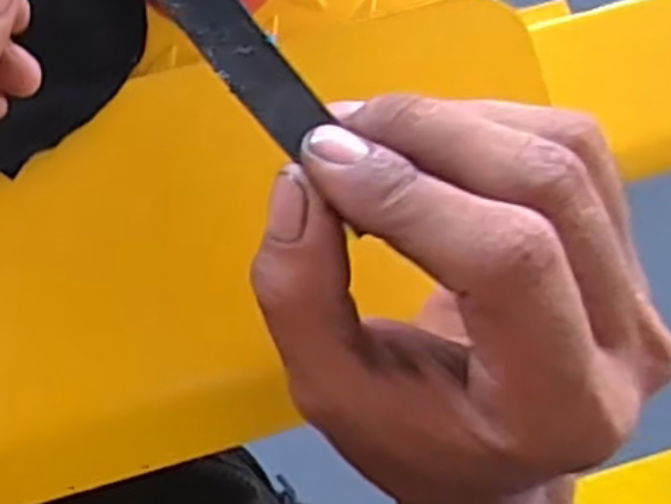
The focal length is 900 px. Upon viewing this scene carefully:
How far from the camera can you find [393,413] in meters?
0.238

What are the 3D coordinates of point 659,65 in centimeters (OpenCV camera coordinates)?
(14.6, -8.9, 47.7)

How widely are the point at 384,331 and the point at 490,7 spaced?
0.176 metres

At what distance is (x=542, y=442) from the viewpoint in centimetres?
22.0

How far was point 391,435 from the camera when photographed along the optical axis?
0.246m

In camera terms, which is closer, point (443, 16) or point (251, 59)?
point (251, 59)

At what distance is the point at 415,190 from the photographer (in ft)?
0.677

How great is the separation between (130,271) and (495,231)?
6.87 inches

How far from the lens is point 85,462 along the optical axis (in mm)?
327

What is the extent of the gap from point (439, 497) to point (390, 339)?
63 millimetres

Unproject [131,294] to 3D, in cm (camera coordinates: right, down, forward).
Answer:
(-7.6, 1.6, 33.5)

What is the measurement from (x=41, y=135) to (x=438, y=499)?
0.178m

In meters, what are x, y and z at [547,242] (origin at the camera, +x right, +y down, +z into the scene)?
(0.040, -0.002, 0.199)

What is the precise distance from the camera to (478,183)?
21.2cm

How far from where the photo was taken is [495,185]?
21.1 centimetres

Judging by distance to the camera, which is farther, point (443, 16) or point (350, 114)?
point (443, 16)

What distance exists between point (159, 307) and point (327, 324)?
124 millimetres

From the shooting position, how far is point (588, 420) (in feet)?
0.707

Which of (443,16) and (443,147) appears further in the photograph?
(443,16)

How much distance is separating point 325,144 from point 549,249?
0.053 meters

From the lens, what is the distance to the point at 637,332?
9.06 inches
